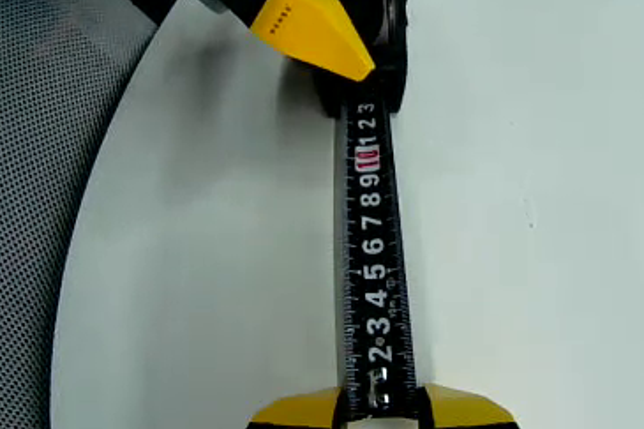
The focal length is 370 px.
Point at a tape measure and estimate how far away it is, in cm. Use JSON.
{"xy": [380, 371], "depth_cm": 11.6}
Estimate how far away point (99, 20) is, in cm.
20.8
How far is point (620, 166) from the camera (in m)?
0.163
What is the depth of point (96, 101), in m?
0.215
